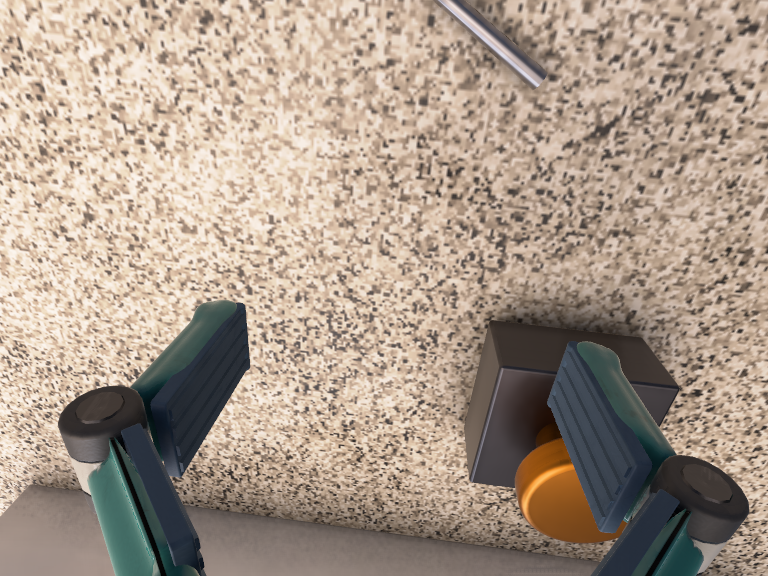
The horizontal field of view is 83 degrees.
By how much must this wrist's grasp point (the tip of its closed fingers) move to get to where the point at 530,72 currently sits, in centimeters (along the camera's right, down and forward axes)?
(5.1, -10.2, 3.0)

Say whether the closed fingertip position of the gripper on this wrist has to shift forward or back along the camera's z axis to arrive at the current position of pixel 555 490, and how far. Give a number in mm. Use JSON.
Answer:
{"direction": "forward", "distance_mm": 41}

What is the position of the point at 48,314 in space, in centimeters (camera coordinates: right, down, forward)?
(-19.6, 1.5, 25.1)

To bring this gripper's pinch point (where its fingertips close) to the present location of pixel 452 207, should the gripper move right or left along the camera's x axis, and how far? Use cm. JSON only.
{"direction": "right", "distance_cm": 2.7}

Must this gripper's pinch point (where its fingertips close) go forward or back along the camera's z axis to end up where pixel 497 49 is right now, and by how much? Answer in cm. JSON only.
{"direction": "forward", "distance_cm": 2.7}

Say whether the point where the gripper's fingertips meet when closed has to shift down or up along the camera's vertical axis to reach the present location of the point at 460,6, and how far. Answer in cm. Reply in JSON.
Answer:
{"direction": "up", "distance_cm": 12.2}

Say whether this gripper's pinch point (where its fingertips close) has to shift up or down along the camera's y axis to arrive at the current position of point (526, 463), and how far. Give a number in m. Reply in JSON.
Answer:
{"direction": "down", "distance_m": 0.055}

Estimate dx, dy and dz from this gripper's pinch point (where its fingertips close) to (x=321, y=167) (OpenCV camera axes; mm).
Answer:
(-34, -75, 62)

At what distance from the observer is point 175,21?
0.570 ft

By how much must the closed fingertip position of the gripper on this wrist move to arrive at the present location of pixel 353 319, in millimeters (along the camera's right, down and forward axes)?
(-22, -3, 100)

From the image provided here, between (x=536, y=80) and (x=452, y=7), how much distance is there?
0.041 metres

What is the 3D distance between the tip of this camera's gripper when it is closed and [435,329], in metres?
0.101

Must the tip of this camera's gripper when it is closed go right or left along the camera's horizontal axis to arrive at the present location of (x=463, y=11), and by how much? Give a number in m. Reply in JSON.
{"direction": "right", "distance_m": 0.024}

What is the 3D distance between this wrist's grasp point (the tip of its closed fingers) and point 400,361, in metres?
0.113

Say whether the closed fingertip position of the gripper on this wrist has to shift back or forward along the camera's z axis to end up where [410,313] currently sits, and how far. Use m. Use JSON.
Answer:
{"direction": "forward", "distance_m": 0.095}

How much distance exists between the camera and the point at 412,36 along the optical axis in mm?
169

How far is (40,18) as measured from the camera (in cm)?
17.7

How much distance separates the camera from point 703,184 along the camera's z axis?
0.609ft
